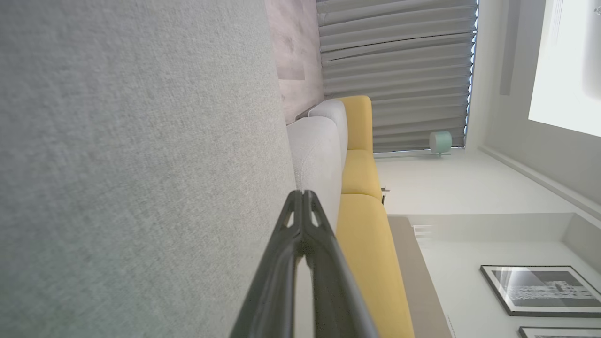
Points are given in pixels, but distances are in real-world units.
Straight-line distance, pixel 497,226 to pixel 55,131: 245.1 centimetres.
The depth of pixel 251,92 is 25.1 centimetres.
Comparing pixel 119,153 and pixel 452,55, the smaller distance from the camera belongs to pixel 119,153.
The estimated depth of pixel 497,226 from the camera is 180.4 centimetres.
From pixel 460,211 to pixel 119,153 it is 228.7 centimetres.
The range from the camera to pixel 460,211 is 187.7 centimetres.
The depth at pixel 55,131 is 8.6 centimetres.
